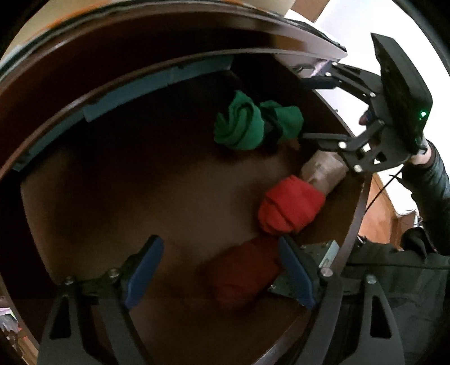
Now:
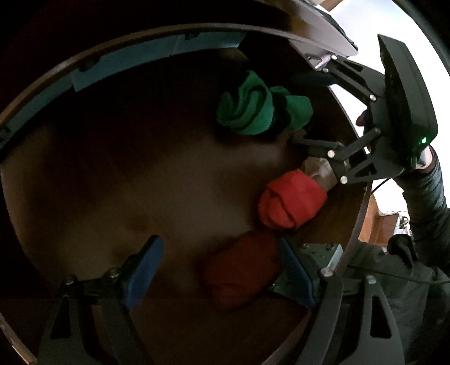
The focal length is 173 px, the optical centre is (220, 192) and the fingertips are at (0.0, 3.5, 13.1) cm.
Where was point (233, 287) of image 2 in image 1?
[233, 287]
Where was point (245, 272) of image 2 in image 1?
[243, 272]
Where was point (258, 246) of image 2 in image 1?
[259, 249]
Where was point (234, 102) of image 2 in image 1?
[226, 121]
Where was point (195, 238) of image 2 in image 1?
[199, 245]
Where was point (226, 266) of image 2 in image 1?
[226, 267]
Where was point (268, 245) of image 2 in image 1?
[269, 249]
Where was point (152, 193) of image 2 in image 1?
[159, 206]
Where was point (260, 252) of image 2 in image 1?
[261, 254]
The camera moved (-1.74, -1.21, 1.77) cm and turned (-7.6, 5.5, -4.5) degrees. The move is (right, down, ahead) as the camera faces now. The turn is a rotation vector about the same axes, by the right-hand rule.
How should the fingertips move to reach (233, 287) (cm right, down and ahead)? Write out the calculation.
Match in image 1: (233, 287)
Lens distortion: noticeable, but triangulation still works here
With the camera's turn undone = (233, 287) rotated by (7.6, -5.5, 4.5) degrees = (210, 259)
Parallax in y = 259 − 287 = -28 px
Pixels from centre = 259 − 192 = 67 px
Depth = (focal length × move down − pixels from centre × move ahead) / parallax = (173 × (-1.21) − 67 × 1.77) / (-28) = (-209.33 − 118.59) / (-28) = -327.92 / (-28) = 11.7 cm
Right of the camera ≈ 1.0 cm
Down from the camera ≈ 7.2 cm
From the fingertips = (right, down, depth) − fingertips = (1.0, 7.2, 11.7) − (0.0, 3.5, 13.1) = (1.0, 3.7, -1.4) cm
Is that point where the fingertips would close? no
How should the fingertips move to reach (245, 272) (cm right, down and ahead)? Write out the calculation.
Match in image 1: (243, 272)
Lens distortion: small
With the camera's turn undone = (243, 272) rotated by (7.6, -5.5, 4.5) degrees = (220, 246)
Parallax in y = 246 − 272 = -26 px
Pixels from centre = 246 − 192 = 54 px
Depth = (focal length × move down − pixels from centre × move ahead) / parallax = (173 × (-1.21) − 54 × 1.77) / (-26) = (-209.33 − 95.58) / (-26) = -304.91 / (-26) = 11.7 cm
Right of the camera ≈ 1.8 cm
Down from the camera ≈ 6.0 cm
From the fingertips = (right, down, depth) − fingertips = (1.8, 6.0, 11.7) − (0.0, 3.5, 13.1) = (1.8, 2.5, -1.4) cm
Is that point where the fingertips would close? no
